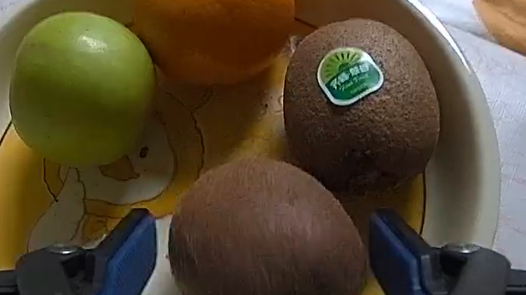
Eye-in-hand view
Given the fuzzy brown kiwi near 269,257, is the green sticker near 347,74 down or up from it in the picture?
up
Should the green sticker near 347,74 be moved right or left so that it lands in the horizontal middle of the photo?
left
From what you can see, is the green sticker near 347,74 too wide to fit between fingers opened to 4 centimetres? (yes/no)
no
